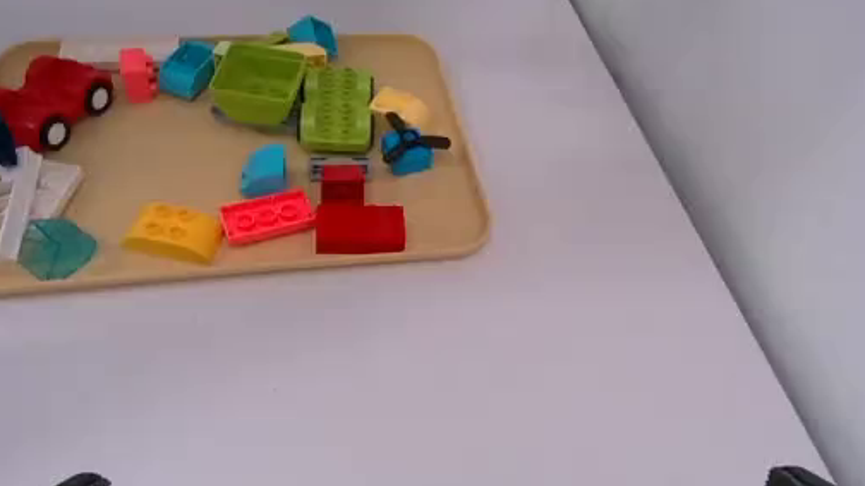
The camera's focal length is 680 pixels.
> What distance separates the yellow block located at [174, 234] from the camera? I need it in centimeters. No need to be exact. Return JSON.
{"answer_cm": 46}
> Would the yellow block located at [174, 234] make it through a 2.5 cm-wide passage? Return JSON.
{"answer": false}
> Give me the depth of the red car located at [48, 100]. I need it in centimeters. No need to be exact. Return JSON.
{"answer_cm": 51}
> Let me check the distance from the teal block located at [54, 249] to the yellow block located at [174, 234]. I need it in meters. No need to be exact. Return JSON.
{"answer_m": 0.08}
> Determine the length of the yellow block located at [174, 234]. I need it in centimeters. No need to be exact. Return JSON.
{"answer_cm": 6}
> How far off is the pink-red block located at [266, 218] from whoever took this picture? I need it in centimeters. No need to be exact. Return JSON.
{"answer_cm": 49}
